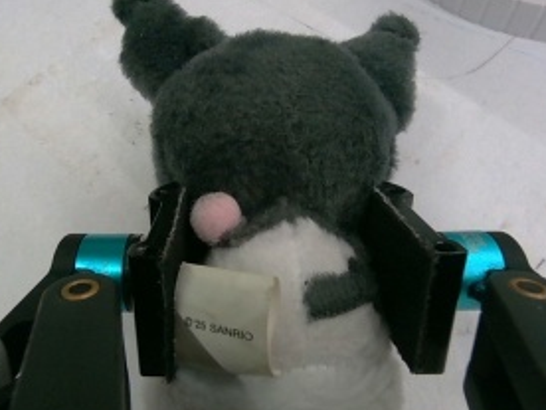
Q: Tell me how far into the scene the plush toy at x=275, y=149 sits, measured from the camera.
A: 7.2 cm
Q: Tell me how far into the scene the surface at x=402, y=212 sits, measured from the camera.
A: 8.2 cm
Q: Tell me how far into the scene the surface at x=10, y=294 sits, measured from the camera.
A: 14.3 cm
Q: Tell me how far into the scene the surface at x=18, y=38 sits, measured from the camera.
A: 21.1 cm
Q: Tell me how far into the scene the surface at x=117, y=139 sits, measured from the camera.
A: 17.3 cm
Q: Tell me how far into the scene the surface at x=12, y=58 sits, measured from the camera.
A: 20.4 cm
